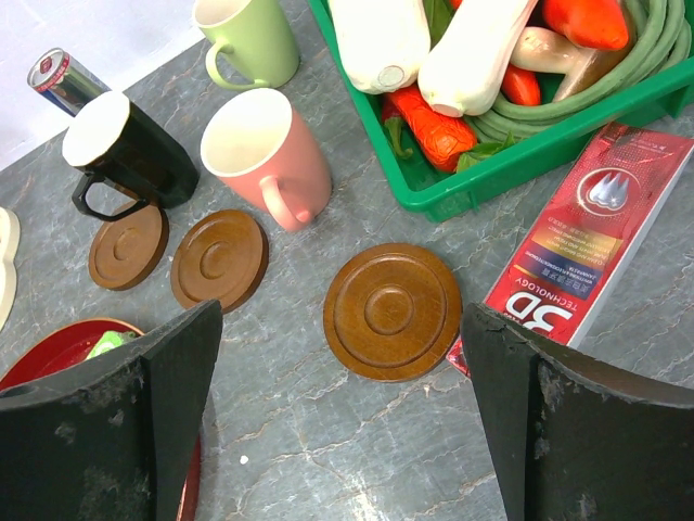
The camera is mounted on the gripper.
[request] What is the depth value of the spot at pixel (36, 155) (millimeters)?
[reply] 656 mm
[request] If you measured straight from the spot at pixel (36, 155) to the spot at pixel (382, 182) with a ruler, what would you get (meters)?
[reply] 0.59 m
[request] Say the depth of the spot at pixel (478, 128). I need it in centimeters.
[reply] 34 cm
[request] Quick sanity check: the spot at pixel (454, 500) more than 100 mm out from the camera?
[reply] yes
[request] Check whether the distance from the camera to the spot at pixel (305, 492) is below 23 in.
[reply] yes
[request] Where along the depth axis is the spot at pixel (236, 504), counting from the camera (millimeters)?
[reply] 326 mm
